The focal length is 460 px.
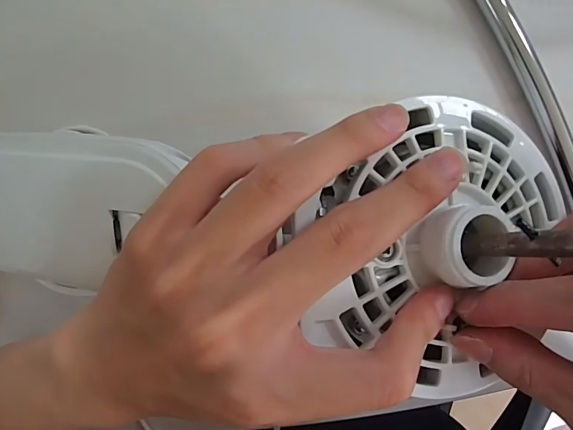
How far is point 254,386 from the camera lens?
12.9 centimetres

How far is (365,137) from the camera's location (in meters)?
0.145

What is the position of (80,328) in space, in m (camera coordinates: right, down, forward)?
(-0.085, 0.044, 0.169)

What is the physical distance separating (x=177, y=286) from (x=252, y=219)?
0.099 ft

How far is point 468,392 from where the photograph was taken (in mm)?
160

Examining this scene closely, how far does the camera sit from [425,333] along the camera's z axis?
0.474ft

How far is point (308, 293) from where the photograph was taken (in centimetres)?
13.4

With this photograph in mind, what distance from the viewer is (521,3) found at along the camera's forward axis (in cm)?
30.5

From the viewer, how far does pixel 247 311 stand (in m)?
0.129

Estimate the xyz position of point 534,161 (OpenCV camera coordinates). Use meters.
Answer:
(0.105, -0.025, 0.173)

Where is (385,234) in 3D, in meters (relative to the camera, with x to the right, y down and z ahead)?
(0.030, 0.006, 0.137)

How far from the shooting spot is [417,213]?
0.143 meters

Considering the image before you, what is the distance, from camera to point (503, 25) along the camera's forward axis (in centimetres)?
29.4

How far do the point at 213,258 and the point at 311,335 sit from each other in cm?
4.4
